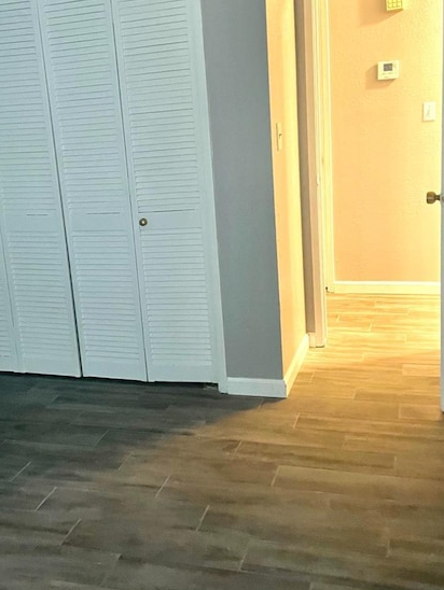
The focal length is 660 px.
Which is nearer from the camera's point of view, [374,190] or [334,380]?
[334,380]

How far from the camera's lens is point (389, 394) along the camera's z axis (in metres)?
3.07

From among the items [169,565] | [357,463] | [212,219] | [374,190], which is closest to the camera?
[169,565]

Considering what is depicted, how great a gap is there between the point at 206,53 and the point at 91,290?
1.27 meters

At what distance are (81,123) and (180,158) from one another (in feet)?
1.66

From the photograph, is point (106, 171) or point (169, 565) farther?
point (106, 171)

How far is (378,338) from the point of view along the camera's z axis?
375 centimetres

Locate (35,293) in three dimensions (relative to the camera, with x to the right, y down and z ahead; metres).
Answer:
(-0.96, -0.01, 3.36)

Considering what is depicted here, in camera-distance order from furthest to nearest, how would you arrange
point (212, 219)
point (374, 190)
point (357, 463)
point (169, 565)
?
point (374, 190) → point (212, 219) → point (357, 463) → point (169, 565)

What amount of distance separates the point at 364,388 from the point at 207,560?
1369 millimetres

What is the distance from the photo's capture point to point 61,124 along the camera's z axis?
306 cm

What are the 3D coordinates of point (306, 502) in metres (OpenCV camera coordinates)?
(0.29, 0.71, 2.31)

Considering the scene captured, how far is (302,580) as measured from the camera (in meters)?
1.95

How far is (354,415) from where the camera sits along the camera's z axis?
291 cm

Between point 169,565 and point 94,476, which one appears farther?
point 94,476

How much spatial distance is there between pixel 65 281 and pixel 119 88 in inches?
38.9

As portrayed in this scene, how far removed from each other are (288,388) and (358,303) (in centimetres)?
144

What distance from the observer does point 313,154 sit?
11.2 ft

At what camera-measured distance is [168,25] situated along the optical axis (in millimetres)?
2817

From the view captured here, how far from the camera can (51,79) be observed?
3.00m

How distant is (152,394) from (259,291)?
28.9 inches

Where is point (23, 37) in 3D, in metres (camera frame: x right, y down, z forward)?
(-0.92, -1.19, 2.98)

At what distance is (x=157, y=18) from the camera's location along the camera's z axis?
9.24ft
